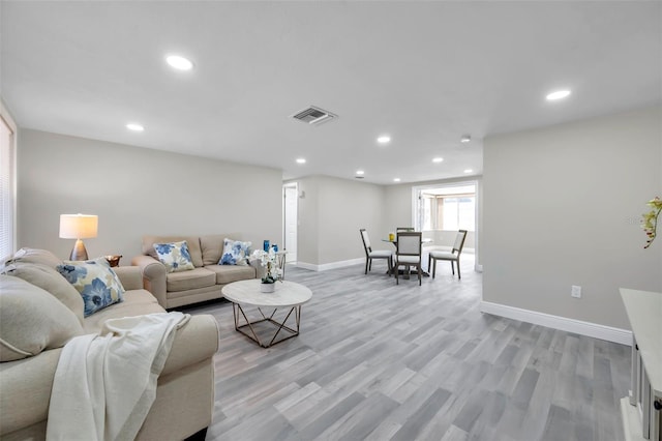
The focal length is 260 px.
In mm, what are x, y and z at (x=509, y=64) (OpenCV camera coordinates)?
(1266, -1105, 1853)

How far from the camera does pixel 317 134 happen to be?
3389mm

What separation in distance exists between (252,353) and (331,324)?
39.1 inches

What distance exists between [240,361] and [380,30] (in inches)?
106

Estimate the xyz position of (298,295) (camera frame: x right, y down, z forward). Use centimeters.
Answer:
(-33, 76, 265)

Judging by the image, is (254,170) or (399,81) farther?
(254,170)

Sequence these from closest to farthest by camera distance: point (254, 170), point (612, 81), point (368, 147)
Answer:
point (612, 81) → point (368, 147) → point (254, 170)

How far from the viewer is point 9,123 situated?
9.05 feet

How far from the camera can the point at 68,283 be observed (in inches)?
73.9

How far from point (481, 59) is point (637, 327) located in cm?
176

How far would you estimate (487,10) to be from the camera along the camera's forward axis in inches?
54.4

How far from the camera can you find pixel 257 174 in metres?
5.39

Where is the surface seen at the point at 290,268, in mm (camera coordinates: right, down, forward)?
(-1030, 1212, 6578)

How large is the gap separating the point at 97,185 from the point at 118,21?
3071mm

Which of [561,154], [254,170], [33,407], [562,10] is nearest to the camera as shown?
[33,407]

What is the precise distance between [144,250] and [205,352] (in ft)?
10.7

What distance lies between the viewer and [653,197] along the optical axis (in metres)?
2.55

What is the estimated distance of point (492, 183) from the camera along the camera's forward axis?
3.44m

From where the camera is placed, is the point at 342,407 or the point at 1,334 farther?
the point at 342,407

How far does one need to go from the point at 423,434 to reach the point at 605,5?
8.30 feet

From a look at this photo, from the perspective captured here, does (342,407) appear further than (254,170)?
No

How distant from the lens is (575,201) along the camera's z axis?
2910 millimetres

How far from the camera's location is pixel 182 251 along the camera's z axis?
3.81 m
